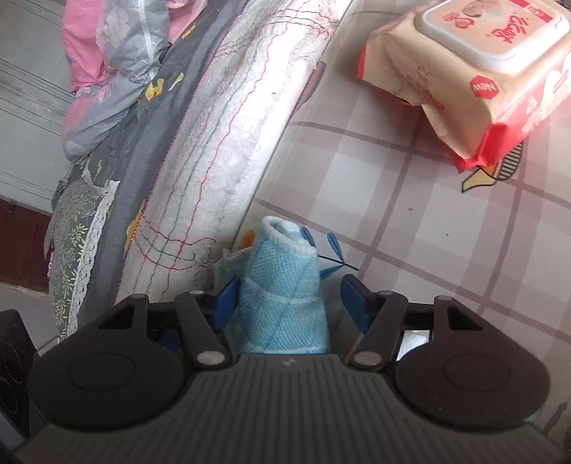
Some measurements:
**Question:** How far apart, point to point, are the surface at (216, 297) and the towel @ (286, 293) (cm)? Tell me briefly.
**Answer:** Between the surface at (216, 297) and the towel @ (286, 293), the distance is 3.7cm.

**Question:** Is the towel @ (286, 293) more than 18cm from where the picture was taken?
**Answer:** no

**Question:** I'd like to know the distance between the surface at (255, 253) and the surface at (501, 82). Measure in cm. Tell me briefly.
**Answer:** The distance of the surface at (255, 253) from the surface at (501, 82) is about 15.2cm.

